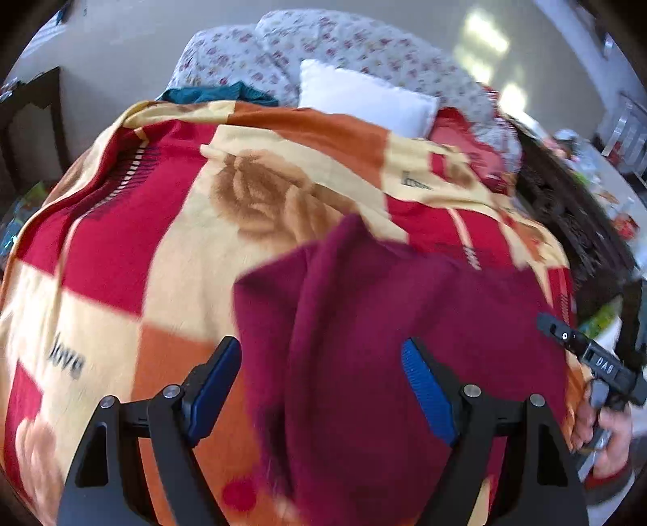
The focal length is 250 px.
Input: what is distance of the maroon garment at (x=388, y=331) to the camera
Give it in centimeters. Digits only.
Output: 16.5
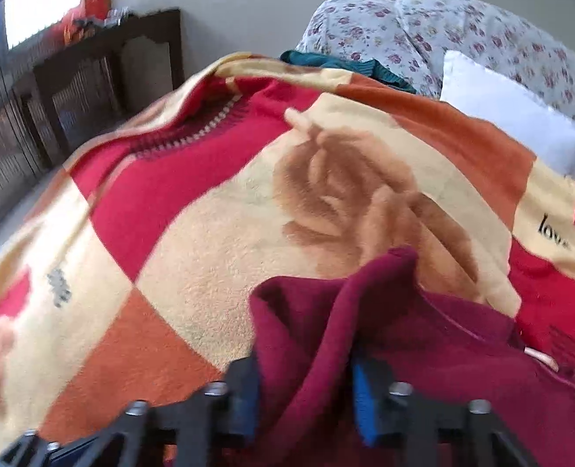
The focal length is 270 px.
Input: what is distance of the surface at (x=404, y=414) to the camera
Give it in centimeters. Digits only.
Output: 5.8
